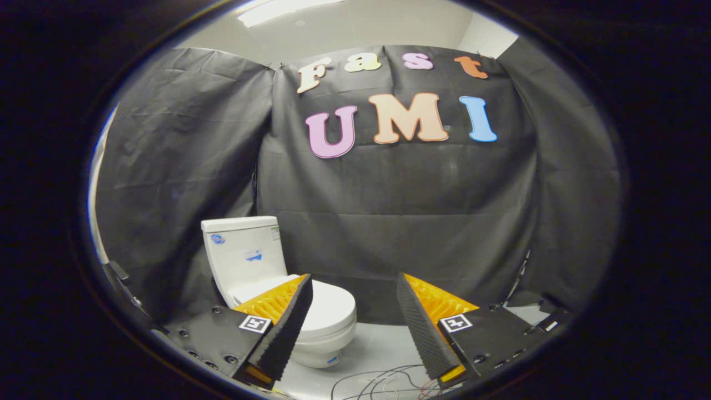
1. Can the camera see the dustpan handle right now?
no
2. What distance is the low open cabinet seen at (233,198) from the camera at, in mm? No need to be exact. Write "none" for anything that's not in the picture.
none
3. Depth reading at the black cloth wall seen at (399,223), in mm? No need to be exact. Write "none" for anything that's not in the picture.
813 mm
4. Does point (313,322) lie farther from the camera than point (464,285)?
no
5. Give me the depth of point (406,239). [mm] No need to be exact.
809 mm
